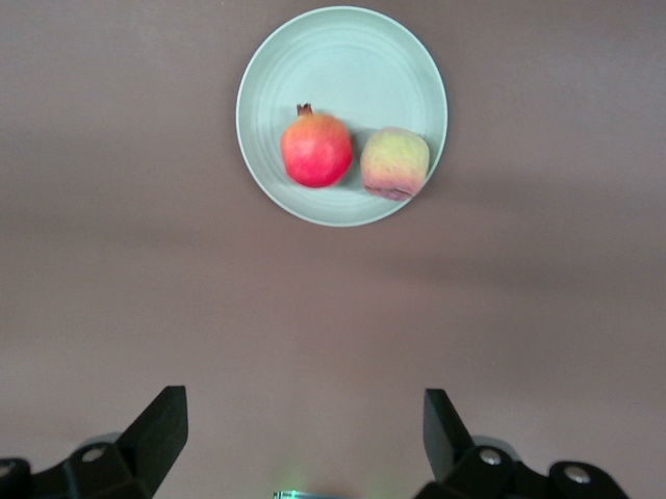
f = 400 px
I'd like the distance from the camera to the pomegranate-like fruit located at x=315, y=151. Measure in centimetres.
38.5
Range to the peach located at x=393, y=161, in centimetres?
40.5
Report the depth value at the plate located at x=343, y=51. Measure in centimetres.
42.7
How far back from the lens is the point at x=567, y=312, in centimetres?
53.1
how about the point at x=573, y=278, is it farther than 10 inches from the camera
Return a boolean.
True
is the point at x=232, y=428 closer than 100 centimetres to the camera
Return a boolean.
True
